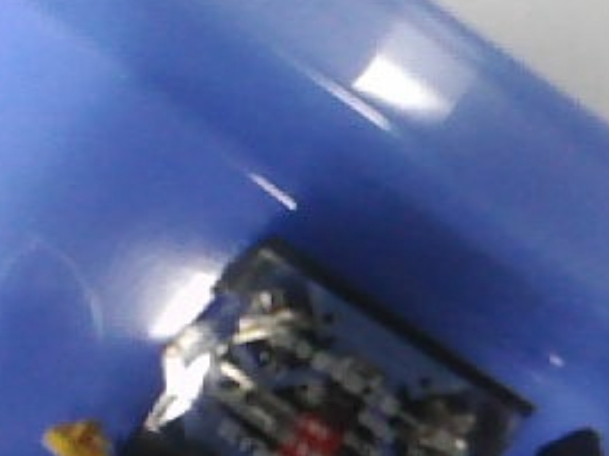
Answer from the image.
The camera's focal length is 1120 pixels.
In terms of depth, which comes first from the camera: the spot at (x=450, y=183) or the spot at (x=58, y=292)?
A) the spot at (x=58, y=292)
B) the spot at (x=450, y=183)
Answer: B
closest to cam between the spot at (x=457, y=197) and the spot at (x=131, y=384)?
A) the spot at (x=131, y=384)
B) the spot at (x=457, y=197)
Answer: B
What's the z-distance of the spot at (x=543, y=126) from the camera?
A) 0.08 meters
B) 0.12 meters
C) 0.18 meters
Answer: B
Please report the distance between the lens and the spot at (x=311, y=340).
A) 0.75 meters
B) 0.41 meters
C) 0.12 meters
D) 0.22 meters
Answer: C
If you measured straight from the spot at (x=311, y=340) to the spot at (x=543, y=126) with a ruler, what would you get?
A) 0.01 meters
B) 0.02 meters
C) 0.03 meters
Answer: C
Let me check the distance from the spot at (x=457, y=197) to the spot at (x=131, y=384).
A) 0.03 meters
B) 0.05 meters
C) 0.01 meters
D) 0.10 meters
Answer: B
